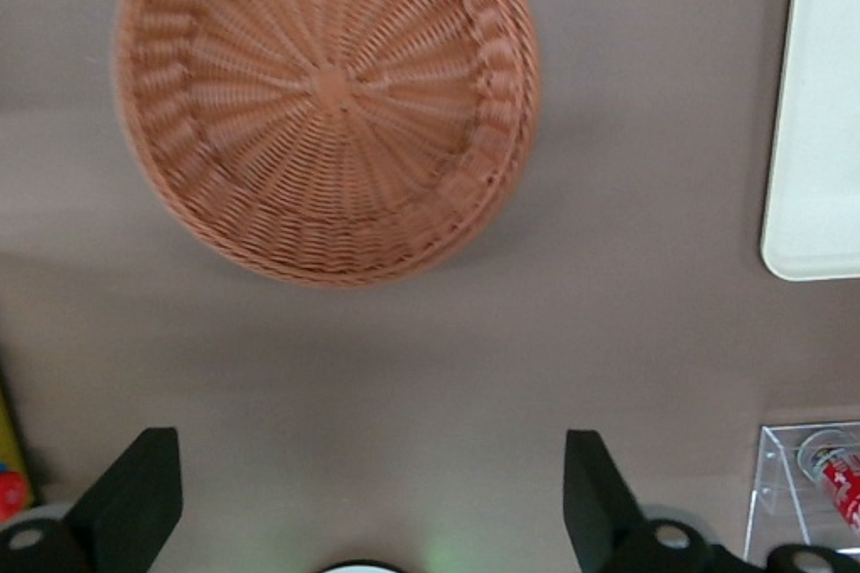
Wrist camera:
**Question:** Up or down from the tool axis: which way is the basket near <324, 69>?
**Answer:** up

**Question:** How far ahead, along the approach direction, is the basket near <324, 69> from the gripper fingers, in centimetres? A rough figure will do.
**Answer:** 35 centimetres

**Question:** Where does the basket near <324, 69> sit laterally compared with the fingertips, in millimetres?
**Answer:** left 62 millimetres

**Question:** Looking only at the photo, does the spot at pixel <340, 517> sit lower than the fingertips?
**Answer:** yes

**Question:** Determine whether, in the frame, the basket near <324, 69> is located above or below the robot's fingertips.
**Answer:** above

